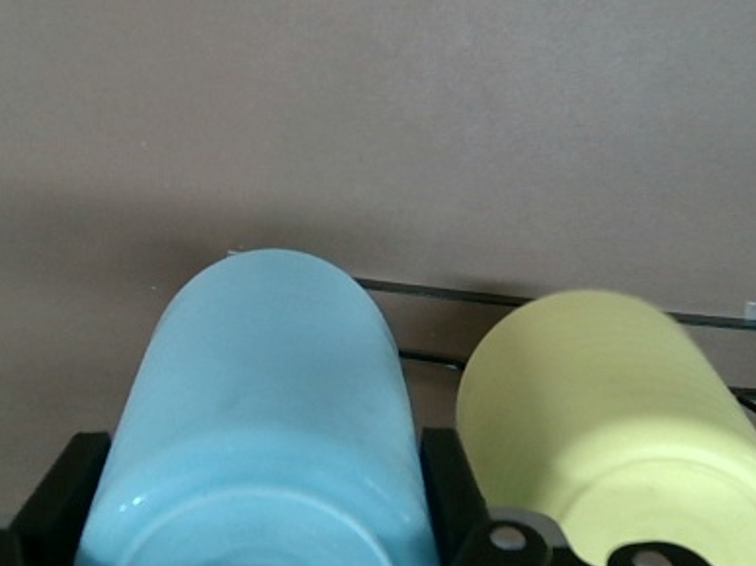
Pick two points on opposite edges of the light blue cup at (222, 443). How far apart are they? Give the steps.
Real span ≈ 5.6 cm
Edges: (112, 443), (417, 443)
Span in the image = 417 − 112 = 305 px
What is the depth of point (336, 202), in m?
0.306
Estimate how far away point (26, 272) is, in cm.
31.2
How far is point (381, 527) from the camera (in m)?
0.116
